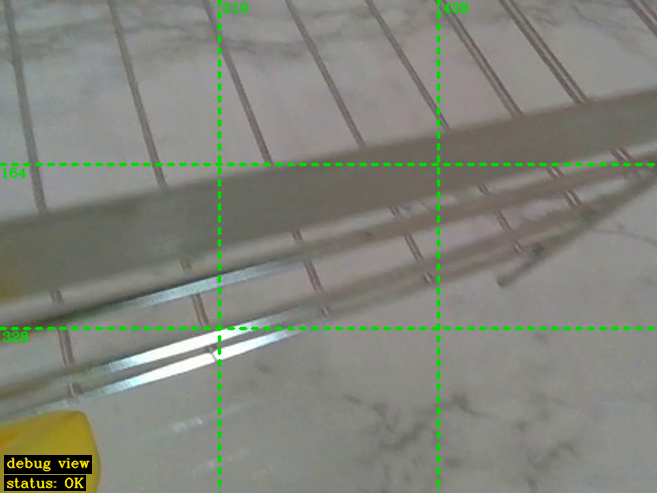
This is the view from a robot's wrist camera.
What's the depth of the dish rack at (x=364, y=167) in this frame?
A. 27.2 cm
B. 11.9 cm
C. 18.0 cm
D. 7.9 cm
D.
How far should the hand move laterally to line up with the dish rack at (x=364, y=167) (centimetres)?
left 0.5 cm
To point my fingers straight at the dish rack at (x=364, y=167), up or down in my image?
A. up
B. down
A.
